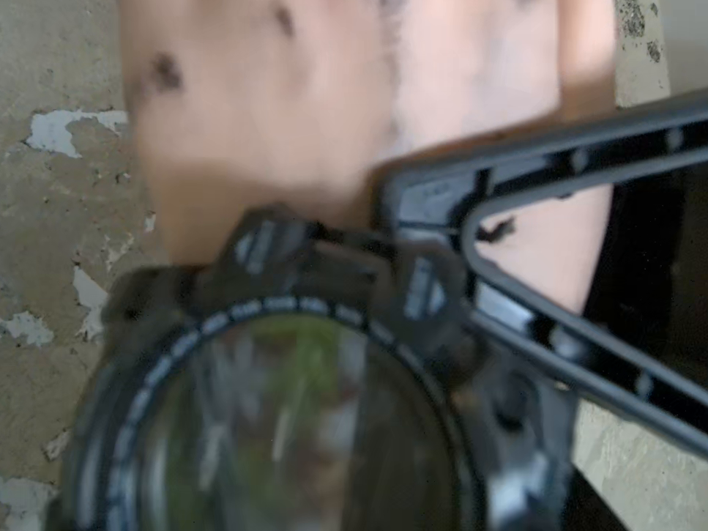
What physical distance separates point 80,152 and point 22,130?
18 mm

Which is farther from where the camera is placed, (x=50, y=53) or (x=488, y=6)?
(x=50, y=53)

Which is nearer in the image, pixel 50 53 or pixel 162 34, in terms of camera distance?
pixel 162 34

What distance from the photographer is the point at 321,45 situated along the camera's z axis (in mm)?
71

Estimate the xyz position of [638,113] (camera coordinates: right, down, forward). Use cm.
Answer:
(4.3, -2.2, 6.9)

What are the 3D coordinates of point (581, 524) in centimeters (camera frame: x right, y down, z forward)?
(3.7, 3.9, 8.0)

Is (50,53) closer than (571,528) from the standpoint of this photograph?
No

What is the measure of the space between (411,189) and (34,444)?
0.519 feet

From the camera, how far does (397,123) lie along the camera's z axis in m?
0.072

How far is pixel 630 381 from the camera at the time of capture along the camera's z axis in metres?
0.077

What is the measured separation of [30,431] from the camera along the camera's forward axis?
17.0 centimetres

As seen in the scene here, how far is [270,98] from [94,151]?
14.1 centimetres

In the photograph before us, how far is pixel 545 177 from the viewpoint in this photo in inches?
2.85

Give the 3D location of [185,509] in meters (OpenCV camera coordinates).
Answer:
(-0.022, 0.030, 0.072)

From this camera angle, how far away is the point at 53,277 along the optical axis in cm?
17.8

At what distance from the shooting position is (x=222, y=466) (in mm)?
73

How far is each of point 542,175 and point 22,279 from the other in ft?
0.557

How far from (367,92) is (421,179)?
1.5 centimetres

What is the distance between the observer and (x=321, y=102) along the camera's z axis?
7.2 cm

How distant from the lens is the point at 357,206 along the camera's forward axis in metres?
0.075

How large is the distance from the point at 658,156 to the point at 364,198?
0.047 m
